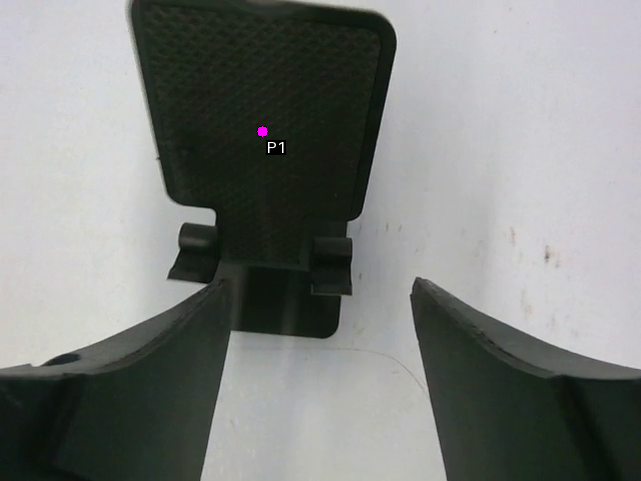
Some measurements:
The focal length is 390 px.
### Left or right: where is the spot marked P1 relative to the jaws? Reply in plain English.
Compared with the jaws, the spot marked P1 is off to the left.

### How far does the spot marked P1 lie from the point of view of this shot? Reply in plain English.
The image puts the spot marked P1 at a depth of 113mm.

